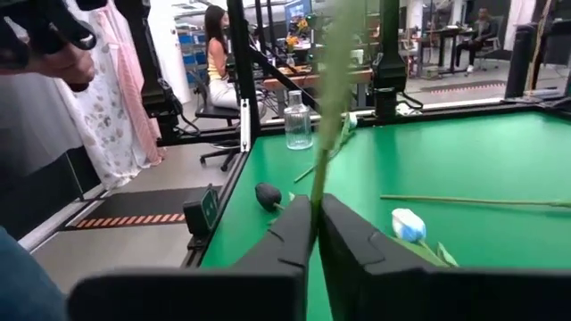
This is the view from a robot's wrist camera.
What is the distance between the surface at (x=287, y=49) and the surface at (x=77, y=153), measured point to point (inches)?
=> ~81.8in
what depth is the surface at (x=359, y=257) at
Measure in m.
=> ~0.064m
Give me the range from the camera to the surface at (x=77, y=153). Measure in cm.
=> ~245.9cm
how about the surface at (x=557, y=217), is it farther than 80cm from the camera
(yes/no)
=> no
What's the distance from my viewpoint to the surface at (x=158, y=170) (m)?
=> ~3.001m
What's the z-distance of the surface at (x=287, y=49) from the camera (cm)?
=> ~274.8cm
